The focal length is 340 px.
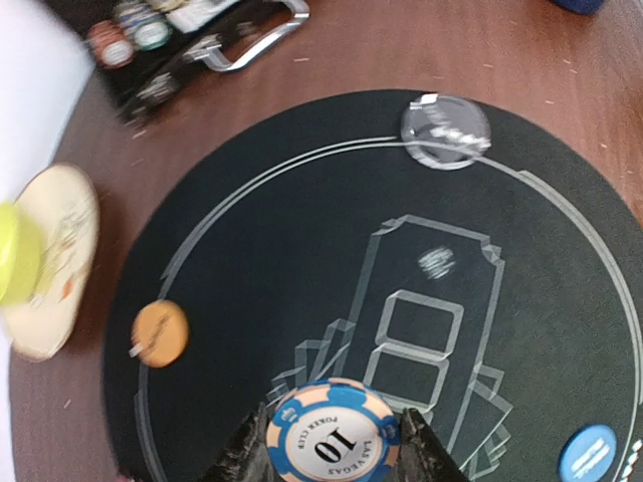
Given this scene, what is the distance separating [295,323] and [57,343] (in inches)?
8.88

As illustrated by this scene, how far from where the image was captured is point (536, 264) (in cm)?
19.8

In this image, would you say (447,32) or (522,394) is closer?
(522,394)

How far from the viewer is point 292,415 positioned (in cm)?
8.4

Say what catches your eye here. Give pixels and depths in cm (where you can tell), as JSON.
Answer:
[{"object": "plate", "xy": [55, 202], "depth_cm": 27.3}, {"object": "black round mat", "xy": [302, 241], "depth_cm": 22.9}, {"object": "green bowl", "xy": [14, 250]}, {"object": "blue disc", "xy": [588, 452], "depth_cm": 16.0}, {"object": "orange disc", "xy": [160, 332], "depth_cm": 23.1}, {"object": "blue-edged chip", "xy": [333, 434], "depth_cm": 8.2}]

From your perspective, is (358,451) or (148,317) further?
(148,317)

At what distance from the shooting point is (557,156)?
8.18 inches

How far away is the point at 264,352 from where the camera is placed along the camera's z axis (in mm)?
218

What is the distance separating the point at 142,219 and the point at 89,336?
0.12 m

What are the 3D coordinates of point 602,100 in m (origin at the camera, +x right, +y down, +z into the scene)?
(0.238, -0.132, 0.210)

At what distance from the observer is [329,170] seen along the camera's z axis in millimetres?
236

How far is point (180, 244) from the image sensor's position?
24.6 cm

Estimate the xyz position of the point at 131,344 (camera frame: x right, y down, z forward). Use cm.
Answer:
(-16.3, 7.7, 23.7)

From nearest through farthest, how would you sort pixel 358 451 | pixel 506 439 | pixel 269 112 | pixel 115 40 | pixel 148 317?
pixel 358 451
pixel 506 439
pixel 148 317
pixel 269 112
pixel 115 40

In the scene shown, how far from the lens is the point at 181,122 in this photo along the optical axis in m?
0.28

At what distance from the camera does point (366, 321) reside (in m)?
0.21

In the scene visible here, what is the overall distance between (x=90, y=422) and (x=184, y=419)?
12.0cm

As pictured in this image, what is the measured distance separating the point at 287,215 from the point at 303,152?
5.0 centimetres
